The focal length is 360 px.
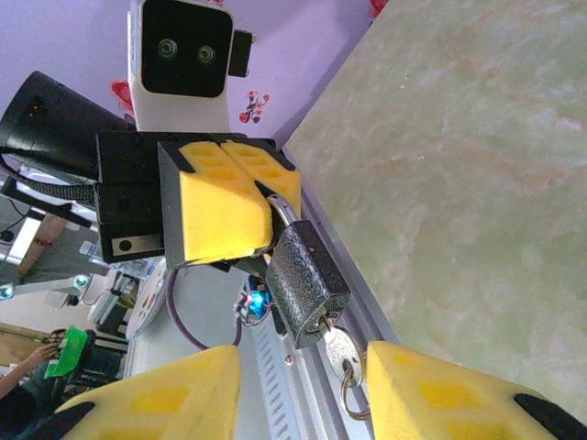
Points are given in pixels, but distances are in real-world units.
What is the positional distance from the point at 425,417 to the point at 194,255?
99mm

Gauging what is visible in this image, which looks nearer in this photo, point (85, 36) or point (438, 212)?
point (438, 212)

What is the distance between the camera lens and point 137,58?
159mm

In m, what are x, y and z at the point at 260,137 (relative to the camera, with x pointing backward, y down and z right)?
(-0.695, -0.163, -0.068)

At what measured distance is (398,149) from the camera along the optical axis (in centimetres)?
37.3

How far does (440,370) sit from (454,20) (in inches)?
16.90

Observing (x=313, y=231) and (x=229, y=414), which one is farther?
(x=313, y=231)

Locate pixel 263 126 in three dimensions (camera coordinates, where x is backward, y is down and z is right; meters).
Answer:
(-0.686, -0.182, -0.062)

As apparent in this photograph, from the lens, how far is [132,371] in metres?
0.775

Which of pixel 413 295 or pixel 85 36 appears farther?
pixel 85 36

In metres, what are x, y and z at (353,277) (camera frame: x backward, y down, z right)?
(-0.355, 0.056, 0.057)

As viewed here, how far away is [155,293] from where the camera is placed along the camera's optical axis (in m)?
0.840

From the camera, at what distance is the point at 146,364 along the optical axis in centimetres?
72.4

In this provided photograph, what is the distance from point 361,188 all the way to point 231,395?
13.20 inches

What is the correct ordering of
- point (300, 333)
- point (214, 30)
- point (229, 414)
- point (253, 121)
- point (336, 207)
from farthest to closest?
point (253, 121)
point (336, 207)
point (214, 30)
point (300, 333)
point (229, 414)

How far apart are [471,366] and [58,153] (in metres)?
0.287

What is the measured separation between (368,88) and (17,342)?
12.105 ft

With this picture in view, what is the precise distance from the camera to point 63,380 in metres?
2.198

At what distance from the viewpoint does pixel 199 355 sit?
0.271ft

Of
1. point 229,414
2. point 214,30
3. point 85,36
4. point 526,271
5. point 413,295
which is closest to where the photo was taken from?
point 229,414

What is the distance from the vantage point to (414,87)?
0.397m

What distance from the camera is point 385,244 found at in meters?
0.332

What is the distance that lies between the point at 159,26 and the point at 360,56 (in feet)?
1.442
